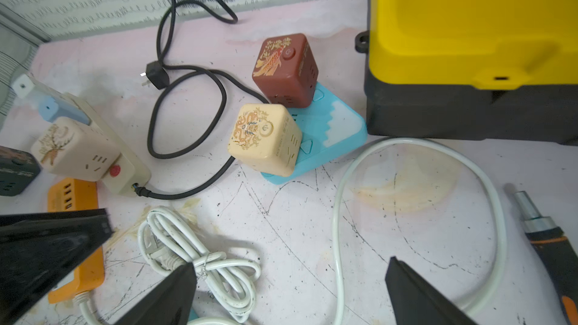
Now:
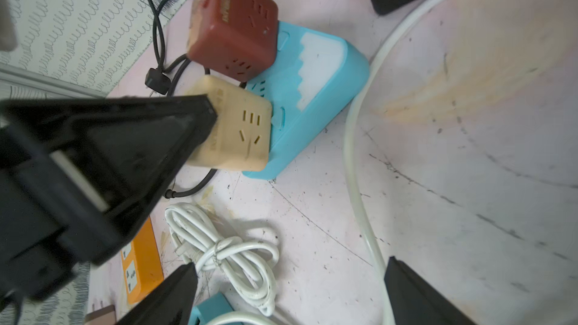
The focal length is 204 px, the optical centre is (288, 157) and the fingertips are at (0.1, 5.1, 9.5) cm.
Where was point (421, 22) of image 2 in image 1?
[387, 148]
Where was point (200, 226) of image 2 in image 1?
[188, 235]
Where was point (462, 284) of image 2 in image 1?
[379, 309]
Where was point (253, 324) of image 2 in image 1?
out of view
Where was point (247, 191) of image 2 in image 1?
[237, 214]
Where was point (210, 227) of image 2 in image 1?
[195, 237]
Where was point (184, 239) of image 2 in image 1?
[164, 243]
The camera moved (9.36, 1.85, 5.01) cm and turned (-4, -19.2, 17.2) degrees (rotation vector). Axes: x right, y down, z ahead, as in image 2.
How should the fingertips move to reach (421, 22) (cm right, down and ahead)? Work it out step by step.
Same point in image 1: (387, 148)
Lens distortion: small
With the camera's turn undone = (387, 148) rotated by (4, 19.2, -17.2) degrees = (481, 80)
Shift in x = 481 - 421 = 60 px
Pixels from centre = 481 - 288 = 193 px
Depth = (focal length * move right - pixels from centre * move ahead) / shift = (204 * 9.36 - 193 * 5.01) / 60 = (1909.44 - 966.93) / 60 = 942.51 / 60 = 15.7 cm
Right of the camera ≈ 10.3 cm
Down from the camera ≈ -9.7 cm
Offset = (right, down, depth) - fingertips = (10.3, -9.7, 15.7) - (0.1, 5.1, 9.5) = (10.2, -14.8, 6.2) cm
Between the fingers? no
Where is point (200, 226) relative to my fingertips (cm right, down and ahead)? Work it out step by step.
Same point in image 1: (188, 235)
Lens distortion: small
With the camera's turn undone = (188, 235) rotated by (4, 19.2, -17.2) degrees = (286, 227)
Shift in x = 286 - 200 = 86 px
Pixels from centre = 286 - 288 = -2 px
Depth = (focal length * move right - pixels from centre * move ahead) / shift = (204 * 9.36 - (-2) * 5.01) / 86 = (1909.44 - (-10.02)) / 86 = 1919.46 / 86 = 22.3 cm
Right of the camera ≈ -9.6 cm
Down from the camera ≈ 7.0 cm
Offset = (right, down, depth) - fingertips = (-9.6, 7.0, 22.3) - (0.1, 5.1, 9.5) = (-9.7, 1.9, 12.8) cm
Between the fingers? no
